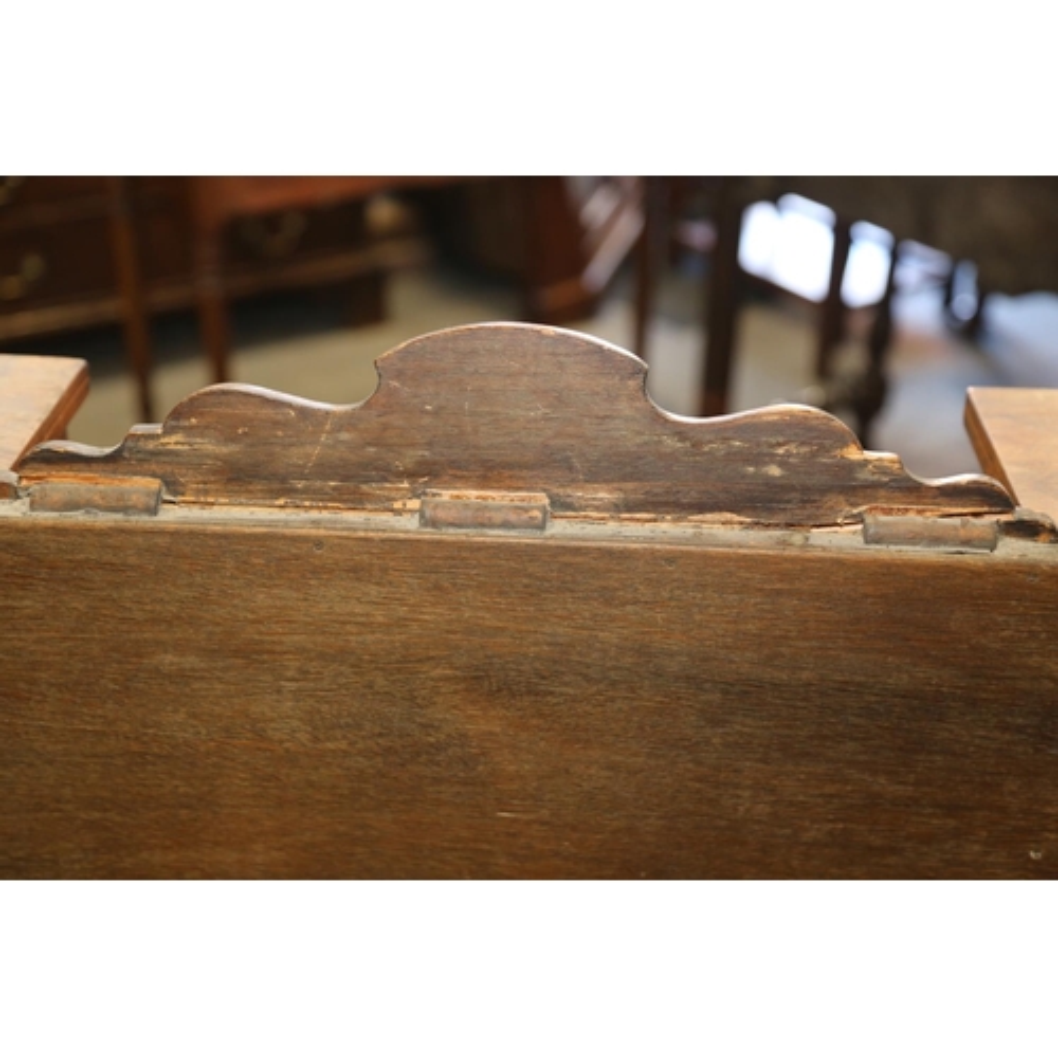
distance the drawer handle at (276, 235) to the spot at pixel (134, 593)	197 centimetres
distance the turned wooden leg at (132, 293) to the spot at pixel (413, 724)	148 centimetres
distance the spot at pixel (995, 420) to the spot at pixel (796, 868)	48 centimetres
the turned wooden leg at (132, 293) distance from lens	348 centimetres
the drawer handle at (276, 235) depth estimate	402 centimetres
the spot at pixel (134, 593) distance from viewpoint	214 centimetres
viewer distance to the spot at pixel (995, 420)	229 centimetres
